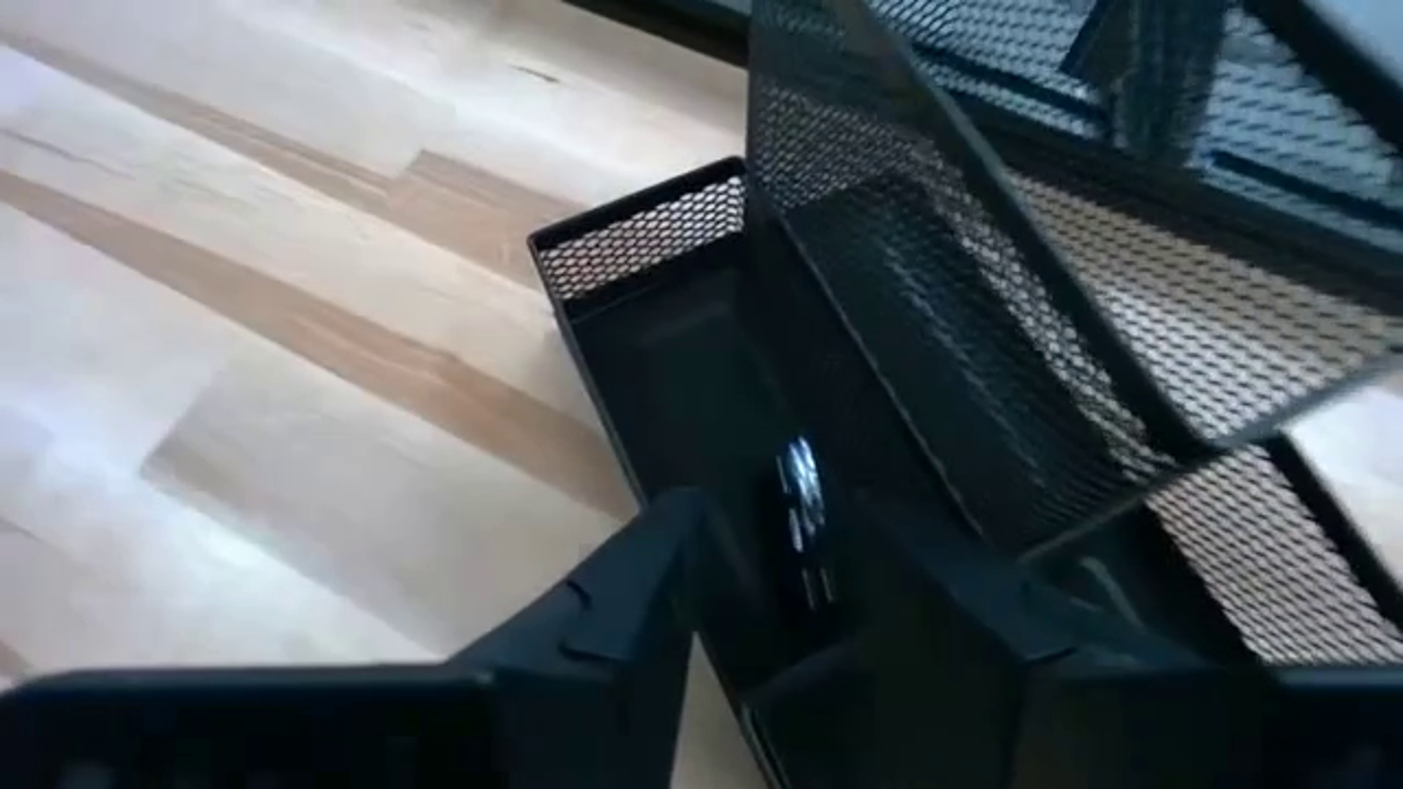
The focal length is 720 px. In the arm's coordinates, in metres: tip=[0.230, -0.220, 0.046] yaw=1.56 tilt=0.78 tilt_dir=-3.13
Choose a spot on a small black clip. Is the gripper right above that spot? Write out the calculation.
Small black clip: pixel (801, 527)
Spot straight below the gripper: (766, 585)
Error right in the image: about 0.008 m
Error up in the image: about 0.012 m
Image right, in the arm's axes = (cos(yaw), sin(yaw)) = (cos(1.56), sin(1.56)) = (0.011, 1.000)
Image up, in the arm's axes = (-sin(yaw), cos(yaw)) = (-1.000, 0.011)
Move = error right * image right + error up * image up = 0.008 * (0.011, 1.000) + 0.012 * (-1.000, 0.011) = (-0.012, 0.008) m
Target = tip + move = (0.230, -0.220) + (-0.012, 0.008) = (0.218, -0.212) m
Length of the move = sqrt((-0.012)^2 + 0.008^2) = 0.014 m
Lined up (within 0.02 m)? 0.014 < 0.02, so yes
